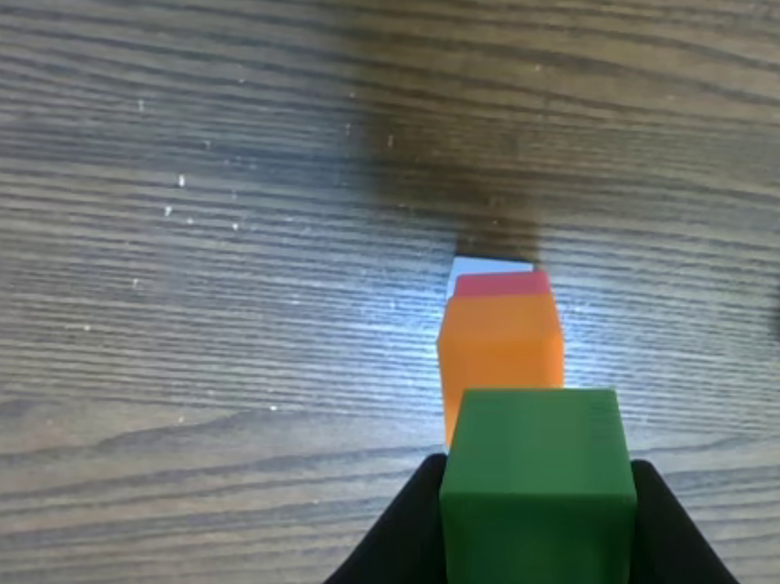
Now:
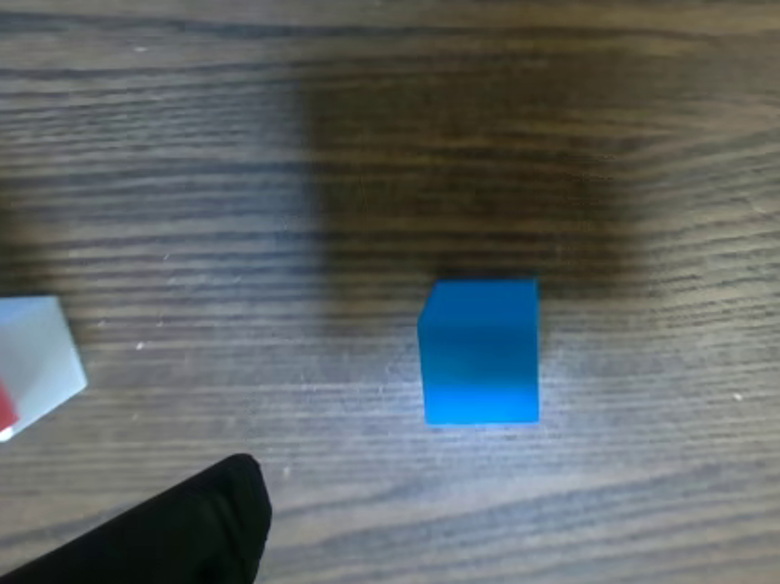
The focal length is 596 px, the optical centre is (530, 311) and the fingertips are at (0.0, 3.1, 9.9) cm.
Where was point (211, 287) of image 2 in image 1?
[649, 272]
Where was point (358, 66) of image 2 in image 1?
out of view
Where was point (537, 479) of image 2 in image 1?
out of view
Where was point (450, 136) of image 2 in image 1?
out of view
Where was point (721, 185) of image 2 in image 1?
out of view
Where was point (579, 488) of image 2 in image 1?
out of view
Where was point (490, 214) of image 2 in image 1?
out of view
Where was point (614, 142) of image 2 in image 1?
out of view
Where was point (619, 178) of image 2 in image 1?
out of view
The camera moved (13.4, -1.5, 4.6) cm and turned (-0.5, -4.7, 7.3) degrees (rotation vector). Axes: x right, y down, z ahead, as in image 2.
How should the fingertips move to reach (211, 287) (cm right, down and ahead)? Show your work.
Match in image 1: (649, 272)
Lens distortion: small
Without the rotation = (649, 272) rotated by (0.5, 4.7, -7.3) degrees = (694, 248)
Shift in x = 694 - 211 = 483 px
Pixels from centre = 694 - 530 = 164 px
Depth = (focal length * move right - pixels from centre * move ahead) / shift = (596 * 13.4 - 164 * 4.6) / 483 = (7986.4 - 754.4) / 483 = 7232 / 483 = 15.0 cm
Right of the camera = (x - centre x) * depth / focal length = (211 - 530) * 15.0 / 596 = -8.0 cm
Down from the camera = (y - centre y) * depth / focal length = (287 - 311) * 15.0 / 596 = -0.6 cm
Offset = (right, down, depth) - fingertips = (-8.0, -0.6, 15.0) - (0.0, 3.1, 9.9) = (-8.0, -3.7, 5.1) cm
Would closing now pinch that exact spot? no
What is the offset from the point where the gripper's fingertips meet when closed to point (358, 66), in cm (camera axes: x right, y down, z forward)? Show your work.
Match in image 1: out of view, so can't triangulate
Estimated depth: about 13.1 cm
Right of the camera = (x - centre x) * depth / focal length = (358 - 530) * 13.1 / 596 = -3.8 cm
Down from the camera = (y - centre y) * depth / focal length = (66 - 311) * 13.1 / 596 = -5.4 cm
Offset = (right, down, depth) - fingertips = (-3.8, -5.4, 13.1) - (0.0, 3.1, 9.9) = (-3.8, -8.5, 3.2) cm
Would closing now pinch that exact spot? no
